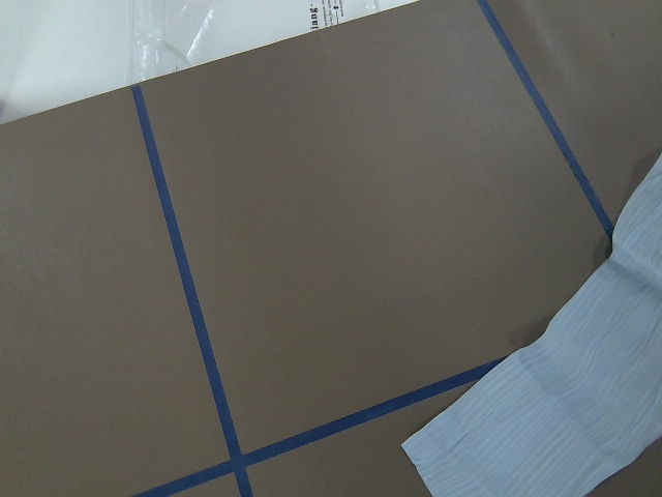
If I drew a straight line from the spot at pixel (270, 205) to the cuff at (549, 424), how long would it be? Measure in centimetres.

about 32.2 cm

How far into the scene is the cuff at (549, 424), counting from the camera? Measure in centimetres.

about 41.3 cm

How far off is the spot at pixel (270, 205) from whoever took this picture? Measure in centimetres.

about 47.8 cm

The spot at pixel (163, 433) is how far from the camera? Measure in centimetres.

about 41.7 cm

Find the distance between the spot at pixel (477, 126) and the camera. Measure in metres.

about 0.502 m

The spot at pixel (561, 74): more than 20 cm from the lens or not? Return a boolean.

true

